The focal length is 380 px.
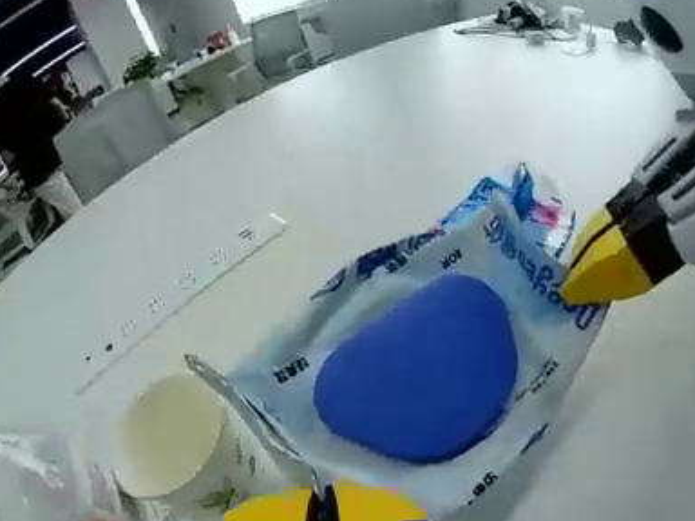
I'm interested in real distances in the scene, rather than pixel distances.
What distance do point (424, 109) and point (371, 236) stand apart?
32.8 centimetres

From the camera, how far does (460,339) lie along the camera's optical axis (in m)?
0.17

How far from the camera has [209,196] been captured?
20.95 inches

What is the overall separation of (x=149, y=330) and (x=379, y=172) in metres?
0.31

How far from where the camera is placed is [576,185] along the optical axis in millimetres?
353

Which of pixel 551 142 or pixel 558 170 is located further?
pixel 551 142

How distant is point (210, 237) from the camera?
0.44 m

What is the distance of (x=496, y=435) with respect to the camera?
151mm

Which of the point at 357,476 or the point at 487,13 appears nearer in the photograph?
the point at 357,476

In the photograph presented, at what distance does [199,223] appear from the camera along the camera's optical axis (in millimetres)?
475

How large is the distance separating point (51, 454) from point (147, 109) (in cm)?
146.8

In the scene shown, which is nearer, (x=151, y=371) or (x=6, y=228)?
(x=151, y=371)

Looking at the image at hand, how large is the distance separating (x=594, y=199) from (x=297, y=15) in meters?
2.83

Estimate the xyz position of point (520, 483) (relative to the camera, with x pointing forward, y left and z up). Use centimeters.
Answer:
(17.1, -10.0, -12.0)

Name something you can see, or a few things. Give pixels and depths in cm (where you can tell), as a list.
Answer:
- pouch [429,360]: 16.3 cm
- paper cup [176,438]: 16.0 cm
- water bottle [31,492]

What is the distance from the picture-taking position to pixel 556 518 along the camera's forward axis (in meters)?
0.15

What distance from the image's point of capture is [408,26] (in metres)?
1.34

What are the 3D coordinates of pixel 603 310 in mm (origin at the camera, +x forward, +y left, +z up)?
(161, -130, -20)
